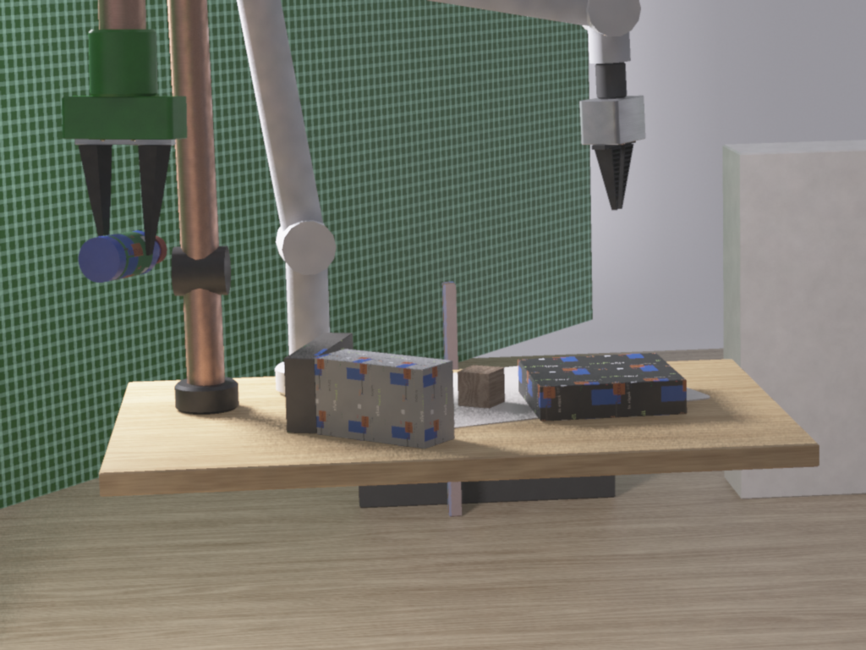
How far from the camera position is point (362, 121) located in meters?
6.988

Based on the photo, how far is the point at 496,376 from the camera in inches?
115.63

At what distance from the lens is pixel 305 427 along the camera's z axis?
282.0cm

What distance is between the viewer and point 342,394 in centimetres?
278.1

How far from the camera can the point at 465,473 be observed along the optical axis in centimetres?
267.7

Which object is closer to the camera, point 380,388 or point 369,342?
point 380,388

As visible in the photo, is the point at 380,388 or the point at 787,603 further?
the point at 787,603

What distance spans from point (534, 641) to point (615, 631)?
0.175 meters

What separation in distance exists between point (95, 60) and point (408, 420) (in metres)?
0.620

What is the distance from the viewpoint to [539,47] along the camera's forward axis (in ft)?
25.635

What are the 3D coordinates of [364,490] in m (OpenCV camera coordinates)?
(-0.170, 0.408, 5.714)

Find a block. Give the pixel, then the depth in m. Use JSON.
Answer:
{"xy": [481, 386], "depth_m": 2.926}

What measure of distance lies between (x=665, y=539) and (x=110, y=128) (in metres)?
3.203

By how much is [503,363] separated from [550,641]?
9.526 ft

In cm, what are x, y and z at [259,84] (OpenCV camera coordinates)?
(-22.3, -30.9, 297.4)

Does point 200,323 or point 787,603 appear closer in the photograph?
point 200,323

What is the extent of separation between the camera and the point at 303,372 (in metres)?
2.809

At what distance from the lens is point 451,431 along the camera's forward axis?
9.067 ft
